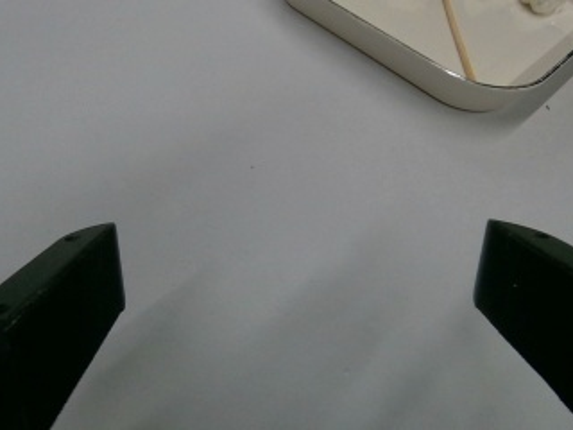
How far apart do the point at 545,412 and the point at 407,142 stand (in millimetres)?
101

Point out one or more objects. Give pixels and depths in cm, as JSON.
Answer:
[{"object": "tray", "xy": [450, 85], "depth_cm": 16.7}, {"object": "stick", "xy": [459, 45], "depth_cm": 20.2}]

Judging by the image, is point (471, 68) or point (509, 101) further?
point (471, 68)

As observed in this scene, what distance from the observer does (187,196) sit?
137 millimetres

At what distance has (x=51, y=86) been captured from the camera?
158mm

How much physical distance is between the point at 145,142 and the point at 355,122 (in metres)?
0.087

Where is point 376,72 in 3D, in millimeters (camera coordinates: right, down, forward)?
(42, -67, 187)

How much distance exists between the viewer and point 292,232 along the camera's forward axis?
0.134 metres

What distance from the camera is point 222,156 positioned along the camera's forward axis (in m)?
0.148

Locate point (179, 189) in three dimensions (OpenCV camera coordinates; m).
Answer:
(-0.039, -0.009, 0.138)

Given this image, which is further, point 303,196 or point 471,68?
point 471,68

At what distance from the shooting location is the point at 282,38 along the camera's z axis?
194 mm

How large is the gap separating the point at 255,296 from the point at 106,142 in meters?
0.085

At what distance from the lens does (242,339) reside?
112 millimetres

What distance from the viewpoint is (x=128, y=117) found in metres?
0.154

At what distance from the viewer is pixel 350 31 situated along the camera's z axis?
0.614 feet

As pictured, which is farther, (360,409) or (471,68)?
(471,68)

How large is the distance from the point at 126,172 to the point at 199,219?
0.113 feet
